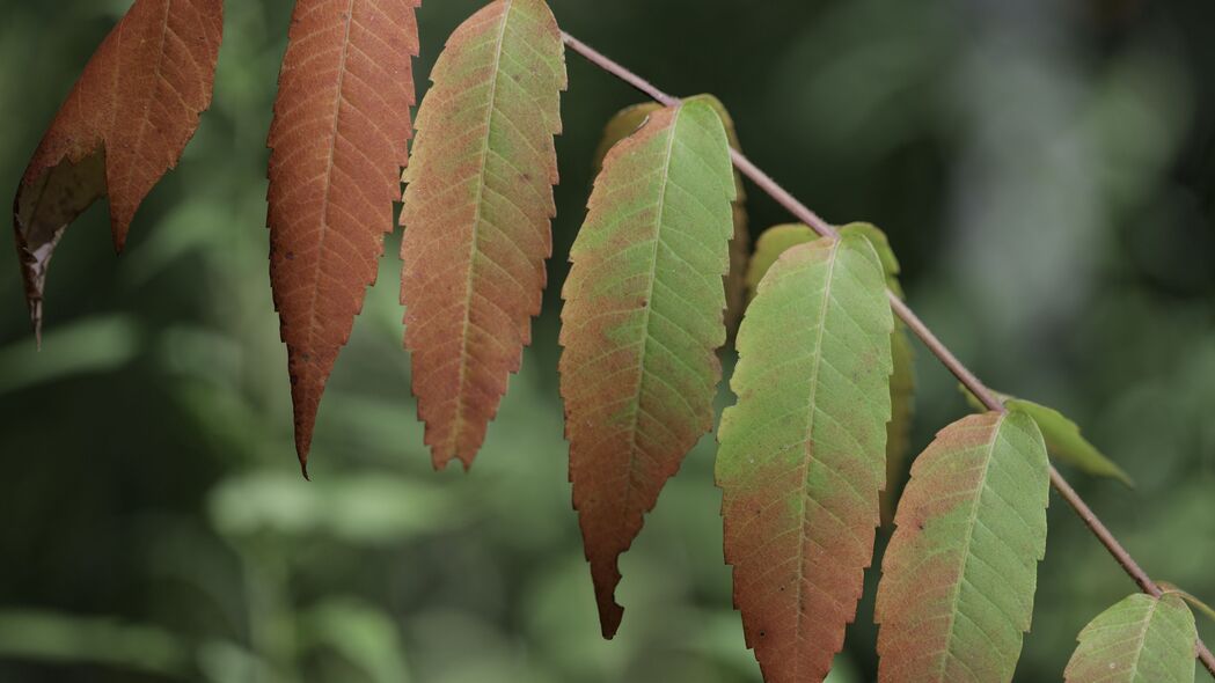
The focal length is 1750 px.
Side to side, the width of the green leaflet at (644,323) is about 2.5 centimeters.
The distance between the camera and the green leaflet at (644,323) comes out to 26.6 centimeters.
The longest visible dimension of the green leaflet at (644,323) is 8.2 centimeters.
